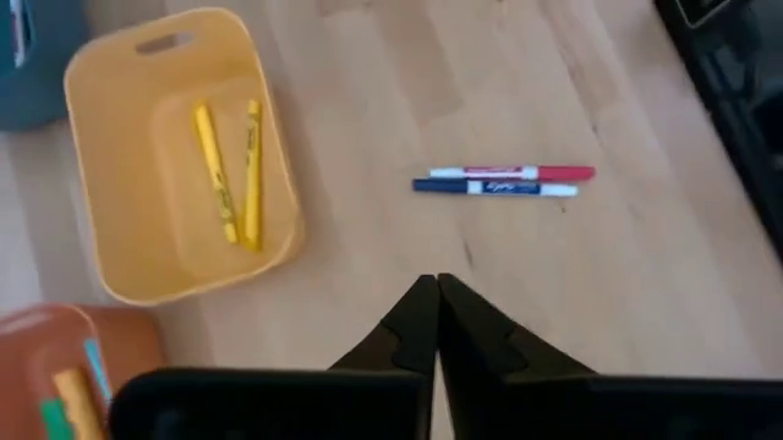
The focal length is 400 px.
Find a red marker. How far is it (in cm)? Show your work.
Pixel: (487, 172)
Opposite edges: (430, 171), (593, 174)
Apparent size = sqrt((593 - 430)**2 + (174 - 171)**2) = 163 px
True size ~ 13.6 cm
Depth = focal length * true size / apparent size = 400 * 13.6 / 163 = 33.4 cm
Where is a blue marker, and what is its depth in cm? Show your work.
Pixel: (425, 185)
Opposite edges: (412, 184), (577, 191)
Apparent size = sqrt((577 - 412)**2 + (191 - 184)**2) = 165 px
True size ~ 13.7 cm
Depth = focal length * true size / apparent size = 400 * 13.7 / 165 = 33.2 cm
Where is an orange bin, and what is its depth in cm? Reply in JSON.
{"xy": [173, 62], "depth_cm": 33.4}
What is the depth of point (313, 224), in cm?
34.9
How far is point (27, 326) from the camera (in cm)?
30.8
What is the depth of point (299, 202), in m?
0.328
